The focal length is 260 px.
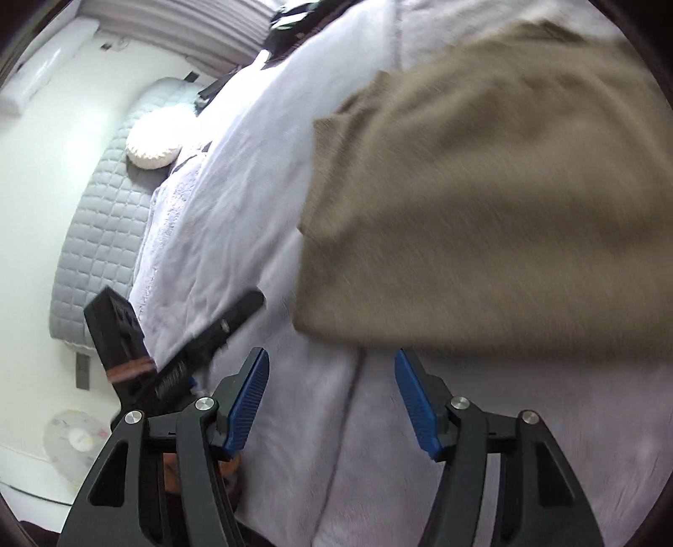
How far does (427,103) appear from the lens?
159 millimetres

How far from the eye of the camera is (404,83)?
190 mm

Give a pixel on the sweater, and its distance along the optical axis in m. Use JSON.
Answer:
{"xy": [505, 202], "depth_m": 0.118}

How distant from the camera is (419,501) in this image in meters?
0.105

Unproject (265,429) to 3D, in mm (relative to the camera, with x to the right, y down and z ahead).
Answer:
(-57, 127, 202)

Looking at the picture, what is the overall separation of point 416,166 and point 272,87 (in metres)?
0.418

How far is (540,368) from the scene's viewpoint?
0.089m

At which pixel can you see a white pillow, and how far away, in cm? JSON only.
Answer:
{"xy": [154, 145], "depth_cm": 85.5}

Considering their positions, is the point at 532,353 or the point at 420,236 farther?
the point at 420,236

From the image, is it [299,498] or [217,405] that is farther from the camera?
[299,498]

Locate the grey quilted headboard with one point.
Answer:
(97,236)

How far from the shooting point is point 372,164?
183 mm

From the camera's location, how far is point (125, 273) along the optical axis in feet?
2.885

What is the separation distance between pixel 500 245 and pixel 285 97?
0.405 meters

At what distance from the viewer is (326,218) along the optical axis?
20.2cm

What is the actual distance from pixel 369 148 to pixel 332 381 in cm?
18.0

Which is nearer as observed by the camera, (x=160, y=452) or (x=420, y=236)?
(x=160, y=452)

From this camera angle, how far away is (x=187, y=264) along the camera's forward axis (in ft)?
1.375

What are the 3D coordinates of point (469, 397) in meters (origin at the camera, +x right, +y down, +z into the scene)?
(0.071, 0.056, 0.110)

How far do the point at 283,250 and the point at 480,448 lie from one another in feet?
0.732
